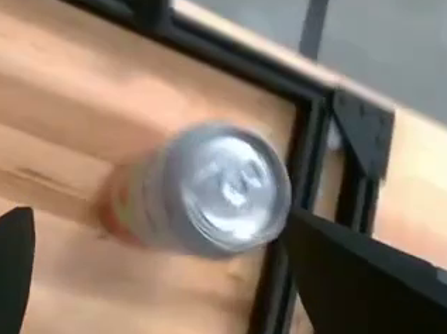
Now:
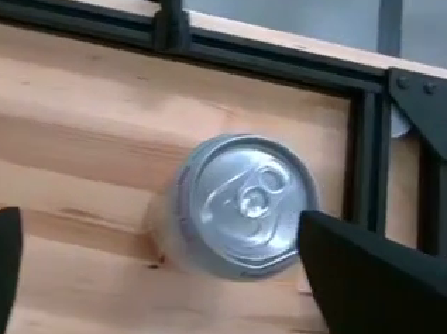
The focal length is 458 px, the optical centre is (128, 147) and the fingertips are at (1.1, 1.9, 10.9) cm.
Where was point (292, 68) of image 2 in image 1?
[256, 69]
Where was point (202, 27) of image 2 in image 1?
[182, 12]
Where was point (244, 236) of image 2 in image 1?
[223, 219]
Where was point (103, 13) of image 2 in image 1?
out of view
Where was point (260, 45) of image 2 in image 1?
[231, 41]
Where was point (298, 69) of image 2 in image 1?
[261, 71]
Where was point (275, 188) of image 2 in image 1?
[254, 180]
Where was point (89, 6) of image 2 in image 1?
out of view
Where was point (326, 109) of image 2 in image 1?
[276, 111]
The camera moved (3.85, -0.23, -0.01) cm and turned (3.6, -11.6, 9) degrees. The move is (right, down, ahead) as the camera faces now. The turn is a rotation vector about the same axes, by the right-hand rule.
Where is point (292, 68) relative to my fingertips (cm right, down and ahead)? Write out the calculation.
In image 1: (256, 69)
Lens distortion: small
Corrected for the turn = (256, 69) rotated by (-3.6, 11.6, -9) degrees = (348, 65)
Parallax in x = 348 - 292 = 56 px
Pixels from centre = 348 - 128 = 220 px
Depth = (focal length · move right - pixels from centre · move ahead) / parallax = (458 · 3.85 - 220 · (-0.01)) / 56 = (1763.3 - (-2.2)) / 56 = 1765.5 / 56 = 31.5 cm
Right of the camera = (x - centre x) · depth / focal length = (292 - 128) · 31.5 / 458 = 11.3 cm
Down from the camera = (y - centre y) · depth / focal length = (68 - 147) · 31.5 / 458 = -5.4 cm
Offset = (right, down, depth) - fingertips = (11.3, -5.4, 31.5) - (1.1, 1.9, 10.9) = (10.2, -7.3, 20.6) cm
If I closed now, would that point be between the fingertips? no
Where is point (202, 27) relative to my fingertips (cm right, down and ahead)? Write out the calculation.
In image 1: (182, 12)
Lens distortion: small
Corrected for the turn = (182, 12) rotated by (-3.6, 11.6, -9) degrees = (257, 24)
Parallax in x = 257 - 202 = 55 px
Pixels from centre = 257 - 128 = 129 px
Depth = (focal length · move right - pixels from centre · move ahead) / parallax = (458 · 3.85 - 129 · (-0.01)) / 55 = (1763.3 - (-1.29)) / 55 = 1764.59 / 55 = 32.1 cm
Right of the camera = (x - centre x) · depth / focal length = (202 - 128) · 32.1 / 458 = 5.2 cm
Down from the camera = (y - centre y) · depth / focal length = (27 - 147) · 32.1 / 458 = -8.4 cm
Offset = (right, down, depth) - fingertips = (5.2, -8.4, 32.1) - (1.1, 1.9, 10.9) = (4.1, -10.3, 21.2) cm
If I closed now, would that point be between the fingertips? no
